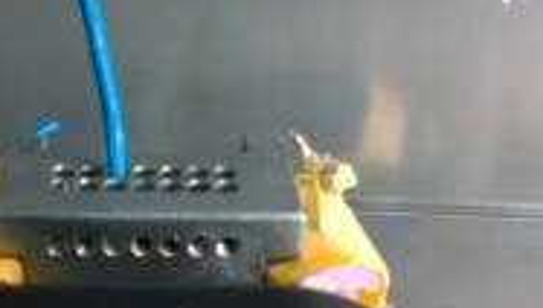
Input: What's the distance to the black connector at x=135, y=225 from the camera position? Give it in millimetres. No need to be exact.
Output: 115 mm
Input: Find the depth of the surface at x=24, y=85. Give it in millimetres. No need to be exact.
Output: 249 mm
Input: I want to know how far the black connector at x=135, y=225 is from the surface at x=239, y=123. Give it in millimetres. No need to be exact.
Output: 140 mm
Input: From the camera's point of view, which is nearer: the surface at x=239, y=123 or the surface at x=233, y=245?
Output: the surface at x=233, y=245
